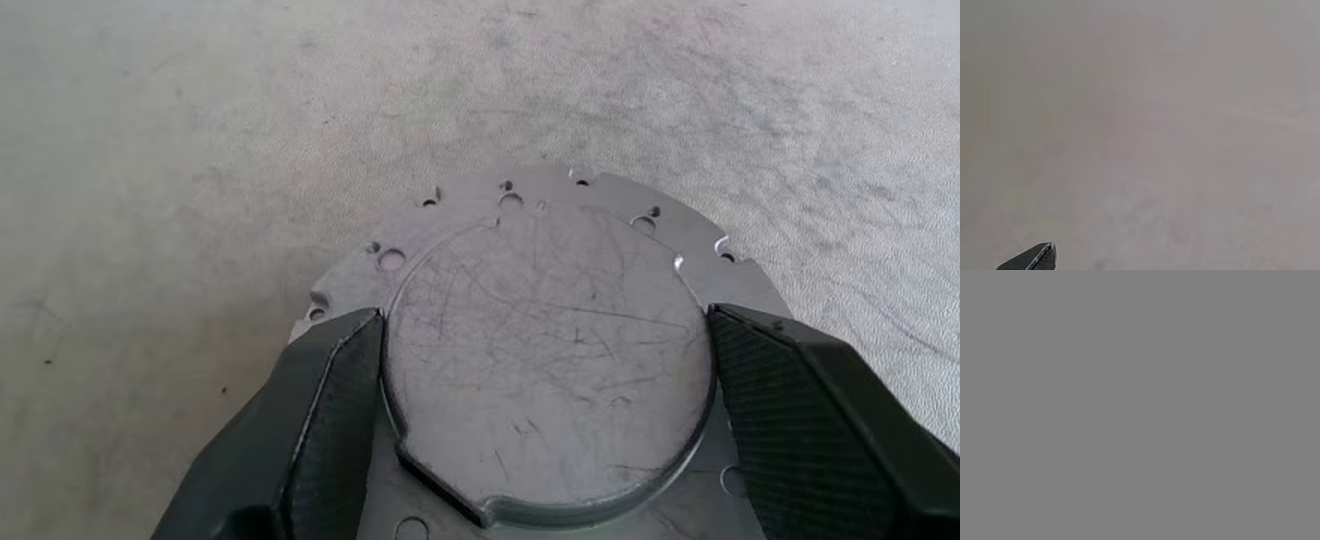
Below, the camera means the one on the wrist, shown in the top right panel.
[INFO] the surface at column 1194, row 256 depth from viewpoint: 8 in.
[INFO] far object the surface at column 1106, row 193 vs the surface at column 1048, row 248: The surface at column 1106, row 193.
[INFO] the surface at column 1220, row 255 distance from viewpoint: 8 in.
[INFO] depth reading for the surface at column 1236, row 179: 10 in.
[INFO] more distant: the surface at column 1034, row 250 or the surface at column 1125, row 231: The surface at column 1125, row 231.
